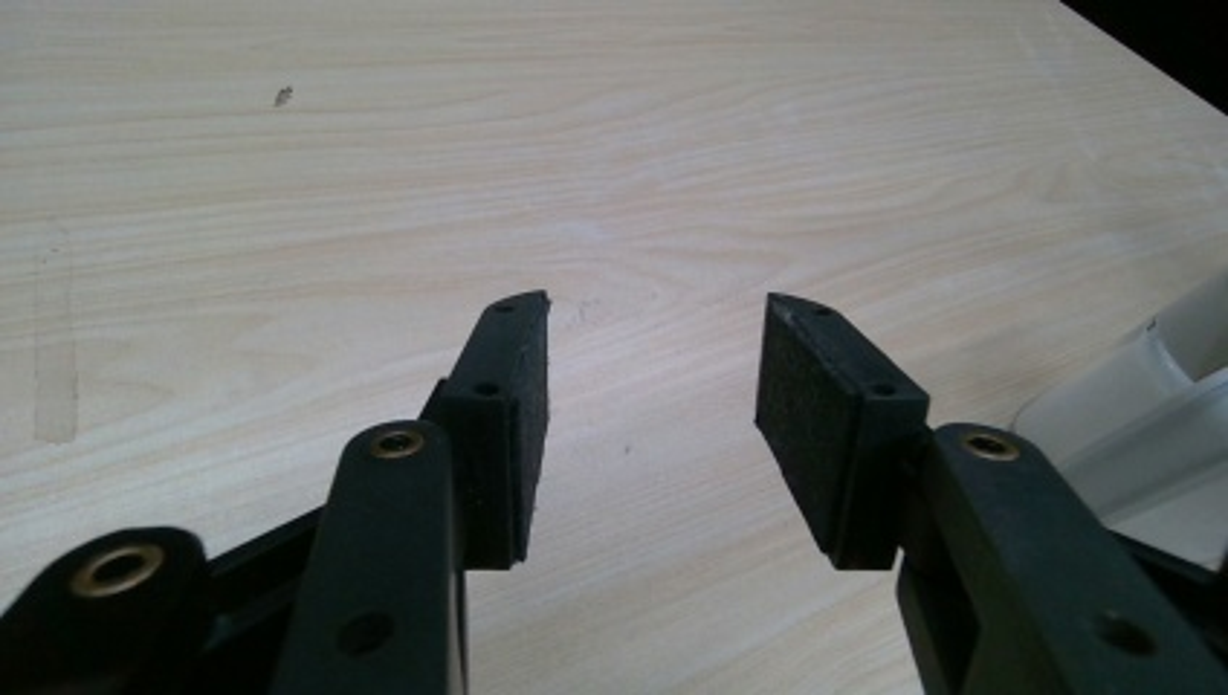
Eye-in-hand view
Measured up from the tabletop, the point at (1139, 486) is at 55 millimeters.
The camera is 183 millimeters above the tabletop.
